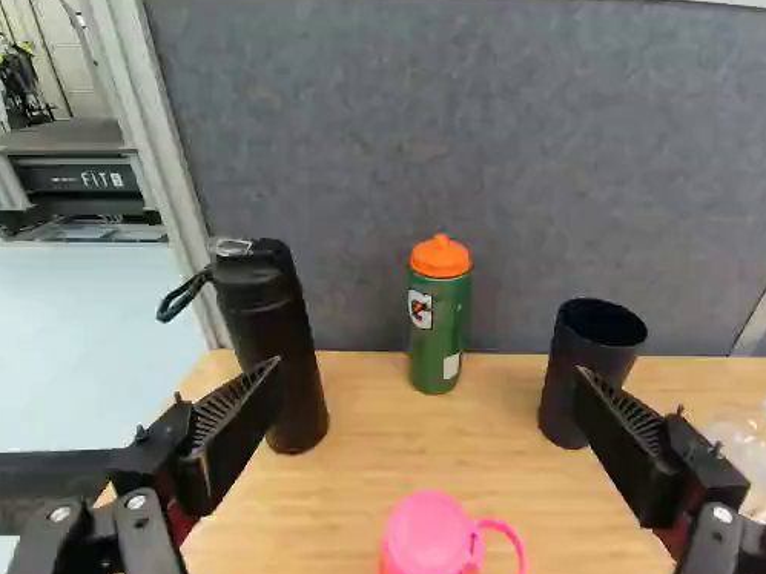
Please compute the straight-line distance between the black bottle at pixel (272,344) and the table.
192mm
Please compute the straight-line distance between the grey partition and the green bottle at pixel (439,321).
240mm
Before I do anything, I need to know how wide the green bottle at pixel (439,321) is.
73mm
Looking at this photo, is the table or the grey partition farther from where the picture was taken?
the grey partition
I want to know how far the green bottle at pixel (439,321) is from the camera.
442mm
